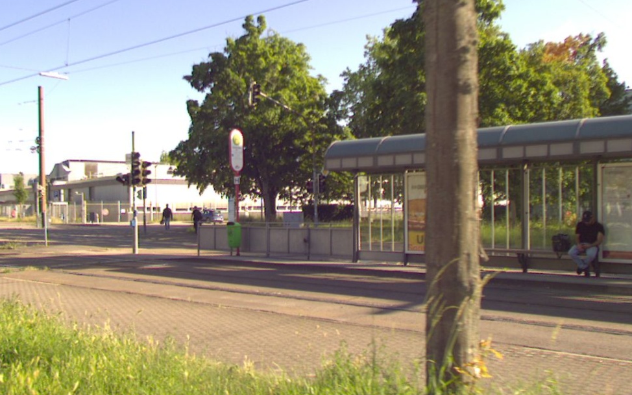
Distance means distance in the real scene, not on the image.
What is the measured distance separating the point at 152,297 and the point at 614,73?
109 feet

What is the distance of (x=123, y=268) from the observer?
1630cm

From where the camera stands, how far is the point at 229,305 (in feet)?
31.8

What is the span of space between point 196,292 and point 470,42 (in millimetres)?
8997

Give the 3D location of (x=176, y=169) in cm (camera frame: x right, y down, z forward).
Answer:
(-975, -189, 4428)

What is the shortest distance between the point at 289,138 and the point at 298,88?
333 cm

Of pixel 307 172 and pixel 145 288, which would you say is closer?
pixel 145 288

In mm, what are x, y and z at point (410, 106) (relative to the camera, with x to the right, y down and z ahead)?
(3734, -3594, 26790)

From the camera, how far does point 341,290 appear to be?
38.2ft

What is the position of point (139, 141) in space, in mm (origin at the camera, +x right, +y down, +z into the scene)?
(-5913, -1826, 21110)

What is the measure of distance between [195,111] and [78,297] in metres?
28.3

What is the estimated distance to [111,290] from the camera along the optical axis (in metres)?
11.6

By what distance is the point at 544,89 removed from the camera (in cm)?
2914

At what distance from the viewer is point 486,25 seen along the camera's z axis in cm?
311

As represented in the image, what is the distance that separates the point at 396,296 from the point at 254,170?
2726cm

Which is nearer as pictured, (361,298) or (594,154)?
(361,298)

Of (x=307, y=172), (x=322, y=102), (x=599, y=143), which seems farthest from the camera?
(x=307, y=172)

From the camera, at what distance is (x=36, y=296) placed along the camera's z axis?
9.94 metres

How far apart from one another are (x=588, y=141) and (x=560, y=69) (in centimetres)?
2477

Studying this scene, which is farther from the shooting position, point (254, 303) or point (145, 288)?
point (145, 288)

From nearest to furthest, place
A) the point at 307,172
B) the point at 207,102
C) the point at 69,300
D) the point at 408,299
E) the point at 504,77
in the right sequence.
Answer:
the point at 69,300 < the point at 408,299 < the point at 504,77 < the point at 307,172 < the point at 207,102

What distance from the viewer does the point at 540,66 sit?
3358 cm

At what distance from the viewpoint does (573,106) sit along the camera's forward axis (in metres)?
32.1
